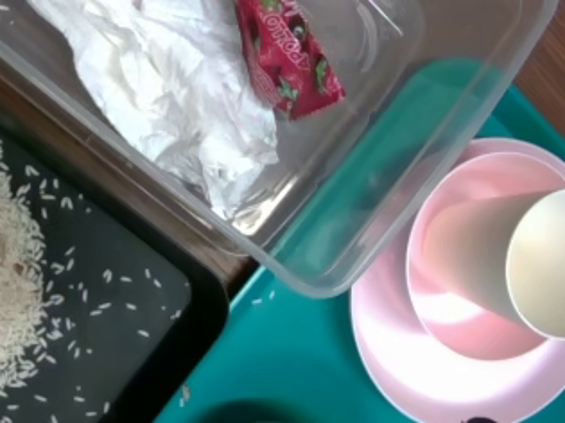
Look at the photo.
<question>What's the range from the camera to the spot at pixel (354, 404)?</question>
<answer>384 mm</answer>
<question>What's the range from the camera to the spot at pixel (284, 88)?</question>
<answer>302 mm</answer>
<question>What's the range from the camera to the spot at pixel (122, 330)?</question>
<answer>323 mm</answer>
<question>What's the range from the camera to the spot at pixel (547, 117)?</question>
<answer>428 mm</answer>
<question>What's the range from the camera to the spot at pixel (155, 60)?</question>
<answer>290 mm</answer>
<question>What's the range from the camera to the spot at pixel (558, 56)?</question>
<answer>427 mm</answer>
